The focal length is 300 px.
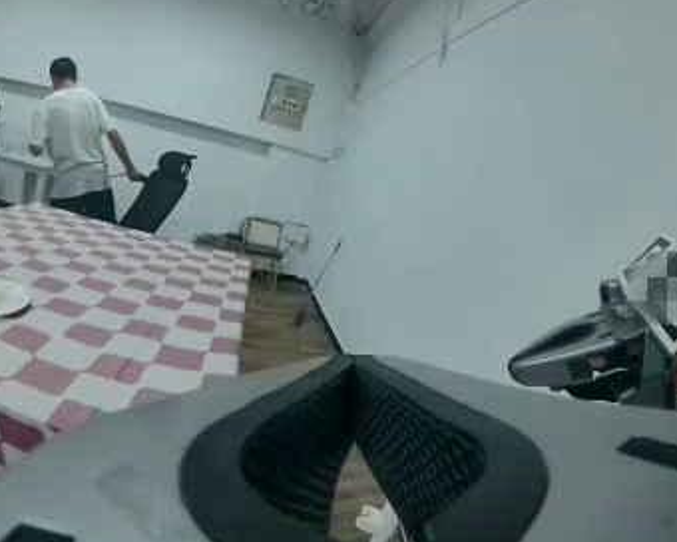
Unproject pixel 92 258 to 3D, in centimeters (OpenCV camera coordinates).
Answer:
(-71.0, -0.9, 74.4)

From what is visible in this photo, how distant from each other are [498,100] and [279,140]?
2376 millimetres

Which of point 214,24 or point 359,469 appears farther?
point 214,24

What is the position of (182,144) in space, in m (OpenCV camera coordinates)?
(-1.611, -1.232, 2.684)

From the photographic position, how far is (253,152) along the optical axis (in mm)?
2894

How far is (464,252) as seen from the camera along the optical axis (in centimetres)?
115.0

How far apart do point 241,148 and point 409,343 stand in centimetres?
252.7

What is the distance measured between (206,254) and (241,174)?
208.9cm

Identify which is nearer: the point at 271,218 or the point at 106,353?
the point at 106,353

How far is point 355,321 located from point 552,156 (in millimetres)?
1502

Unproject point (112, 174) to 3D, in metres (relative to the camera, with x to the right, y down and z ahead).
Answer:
(-2.347, -0.899, 2.584)

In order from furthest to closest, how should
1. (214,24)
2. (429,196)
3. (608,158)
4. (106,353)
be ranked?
(214,24) > (429,196) > (608,158) > (106,353)

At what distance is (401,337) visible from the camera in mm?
1477

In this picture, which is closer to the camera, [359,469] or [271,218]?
[359,469]

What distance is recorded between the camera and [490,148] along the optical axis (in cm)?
105.1

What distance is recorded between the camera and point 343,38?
2686 millimetres

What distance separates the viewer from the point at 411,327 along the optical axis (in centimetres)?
141.6

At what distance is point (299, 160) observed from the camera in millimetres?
3032

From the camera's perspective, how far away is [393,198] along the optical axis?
1770 mm

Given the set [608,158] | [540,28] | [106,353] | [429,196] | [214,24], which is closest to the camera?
[106,353]

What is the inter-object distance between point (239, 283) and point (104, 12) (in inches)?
136.00

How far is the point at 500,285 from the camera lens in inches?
37.80

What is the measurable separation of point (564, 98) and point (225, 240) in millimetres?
2875
